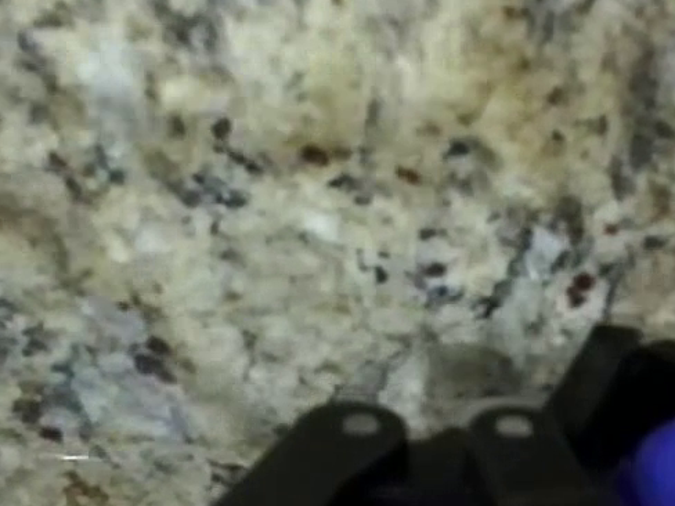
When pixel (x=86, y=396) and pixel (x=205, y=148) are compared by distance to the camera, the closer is pixel (x=205, y=148).
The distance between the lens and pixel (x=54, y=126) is 0.159 m.
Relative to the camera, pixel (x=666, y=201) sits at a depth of 0.156 m.
